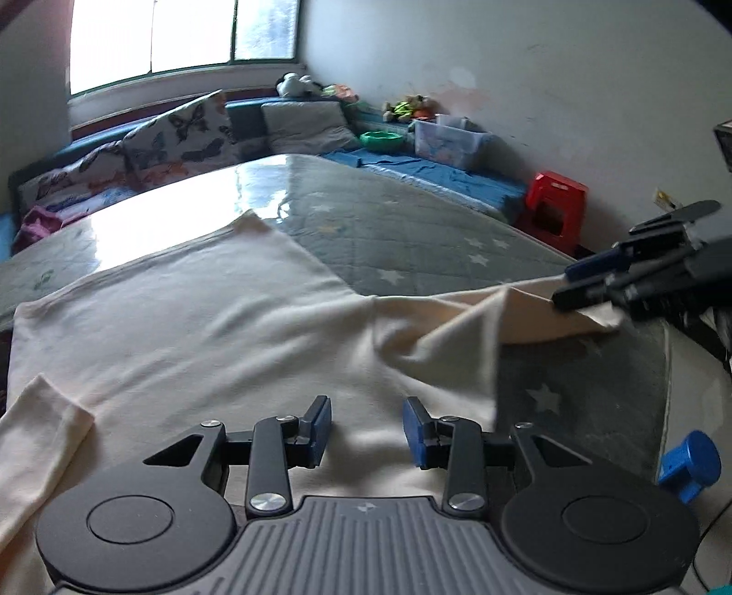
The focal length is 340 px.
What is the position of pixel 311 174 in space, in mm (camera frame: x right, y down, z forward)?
(-94, -241, 510)

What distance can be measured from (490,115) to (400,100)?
28.08 inches

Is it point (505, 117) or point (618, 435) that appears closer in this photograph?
point (618, 435)

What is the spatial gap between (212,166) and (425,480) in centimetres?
188.1

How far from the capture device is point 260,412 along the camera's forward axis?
0.557ft

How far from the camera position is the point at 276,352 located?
203mm

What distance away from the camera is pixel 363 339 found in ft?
0.696

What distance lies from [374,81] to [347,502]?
2.808m

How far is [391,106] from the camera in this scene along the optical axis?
2079 mm

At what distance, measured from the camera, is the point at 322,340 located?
21.2cm

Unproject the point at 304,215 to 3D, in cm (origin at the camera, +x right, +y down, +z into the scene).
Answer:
(-7.5, -12.5, 37.5)

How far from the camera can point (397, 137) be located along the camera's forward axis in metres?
1.927

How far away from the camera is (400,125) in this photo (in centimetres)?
199.9

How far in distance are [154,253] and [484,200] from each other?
1.455 meters

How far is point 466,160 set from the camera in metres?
1.767

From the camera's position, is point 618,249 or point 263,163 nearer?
point 618,249

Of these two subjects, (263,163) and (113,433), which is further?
(263,163)

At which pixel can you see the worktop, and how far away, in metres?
(412, 238), 0.346 metres
